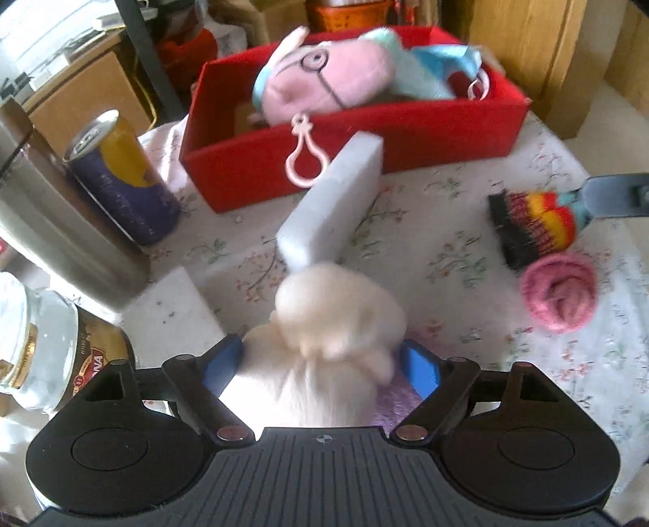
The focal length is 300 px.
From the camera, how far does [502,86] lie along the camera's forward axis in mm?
201

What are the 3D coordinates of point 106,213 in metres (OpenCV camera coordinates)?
(-0.158, -0.044, 0.177)

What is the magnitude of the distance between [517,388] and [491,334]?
119 millimetres

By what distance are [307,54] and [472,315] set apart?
0.689ft

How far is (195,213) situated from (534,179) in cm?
31.3

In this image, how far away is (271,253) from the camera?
0.219m

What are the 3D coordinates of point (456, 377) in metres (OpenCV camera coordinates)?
(0.041, 0.032, 0.085)

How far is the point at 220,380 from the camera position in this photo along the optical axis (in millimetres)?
103

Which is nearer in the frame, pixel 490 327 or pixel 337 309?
pixel 337 309

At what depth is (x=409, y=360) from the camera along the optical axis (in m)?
0.123

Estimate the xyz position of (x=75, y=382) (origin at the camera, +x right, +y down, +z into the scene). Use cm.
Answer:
(-13.5, 5.9, 11.6)

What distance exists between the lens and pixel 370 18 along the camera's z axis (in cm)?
55.7

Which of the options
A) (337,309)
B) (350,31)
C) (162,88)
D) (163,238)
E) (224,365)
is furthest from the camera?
(162,88)

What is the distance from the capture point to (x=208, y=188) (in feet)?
0.697

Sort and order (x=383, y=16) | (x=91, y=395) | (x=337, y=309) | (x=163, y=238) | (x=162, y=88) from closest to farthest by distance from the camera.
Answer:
1. (x=91, y=395)
2. (x=337, y=309)
3. (x=163, y=238)
4. (x=162, y=88)
5. (x=383, y=16)

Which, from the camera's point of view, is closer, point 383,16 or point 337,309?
point 337,309

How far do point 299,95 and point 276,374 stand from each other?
16.8 centimetres

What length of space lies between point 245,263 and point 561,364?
244 millimetres

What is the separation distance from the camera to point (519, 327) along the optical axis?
17.6 cm

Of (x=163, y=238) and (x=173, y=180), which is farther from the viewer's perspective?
(x=173, y=180)

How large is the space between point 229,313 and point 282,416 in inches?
4.28

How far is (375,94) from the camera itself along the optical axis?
0.600 ft

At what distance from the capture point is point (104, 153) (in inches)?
5.78
